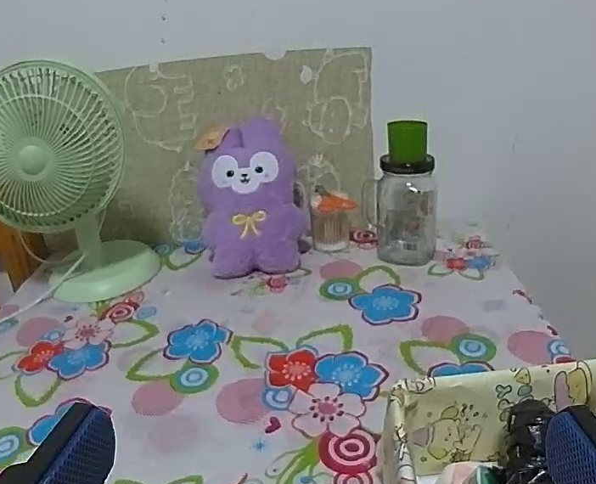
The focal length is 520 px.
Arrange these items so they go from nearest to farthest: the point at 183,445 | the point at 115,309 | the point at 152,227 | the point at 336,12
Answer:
the point at 183,445, the point at 115,309, the point at 336,12, the point at 152,227

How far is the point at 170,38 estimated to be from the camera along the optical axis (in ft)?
2.38

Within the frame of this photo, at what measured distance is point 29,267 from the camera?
2.667 ft

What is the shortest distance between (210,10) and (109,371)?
1.692 feet

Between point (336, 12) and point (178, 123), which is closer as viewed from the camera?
point (336, 12)

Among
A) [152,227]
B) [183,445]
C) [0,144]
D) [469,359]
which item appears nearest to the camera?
[183,445]

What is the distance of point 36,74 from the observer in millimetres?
528

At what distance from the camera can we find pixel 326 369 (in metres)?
0.51

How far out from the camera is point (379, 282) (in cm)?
66.6

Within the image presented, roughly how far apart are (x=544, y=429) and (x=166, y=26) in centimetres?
70.9

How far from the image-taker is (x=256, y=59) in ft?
2.43

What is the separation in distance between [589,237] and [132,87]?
0.82 meters

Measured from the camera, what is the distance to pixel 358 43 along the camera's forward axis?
0.73 metres

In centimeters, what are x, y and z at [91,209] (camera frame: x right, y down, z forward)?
(-25.9, -4.2, 61.9)

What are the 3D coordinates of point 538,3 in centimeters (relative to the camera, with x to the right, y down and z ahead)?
(36.9, -37.6, 69.4)

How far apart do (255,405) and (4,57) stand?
683 mm

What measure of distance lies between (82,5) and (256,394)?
0.62 metres

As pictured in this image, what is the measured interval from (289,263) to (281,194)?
9.5 cm

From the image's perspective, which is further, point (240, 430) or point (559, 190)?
point (559, 190)

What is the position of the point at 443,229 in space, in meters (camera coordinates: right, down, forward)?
(0.229, -0.020, 0.804)

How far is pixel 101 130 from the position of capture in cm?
57.3

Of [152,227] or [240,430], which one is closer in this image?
[240,430]

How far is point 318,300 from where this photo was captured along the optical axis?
0.64 m
